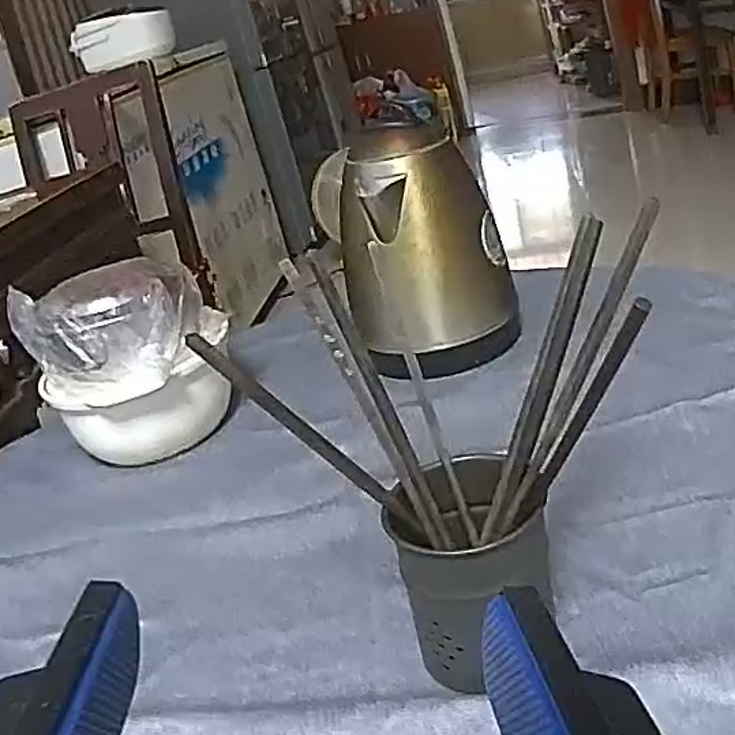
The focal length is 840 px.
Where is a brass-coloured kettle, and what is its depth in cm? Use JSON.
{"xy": [398, 201], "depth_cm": 69.1}
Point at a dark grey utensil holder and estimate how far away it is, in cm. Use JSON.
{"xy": [452, 588], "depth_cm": 37.7}
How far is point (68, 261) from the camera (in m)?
1.048
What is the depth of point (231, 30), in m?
2.912
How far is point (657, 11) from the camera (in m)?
3.814
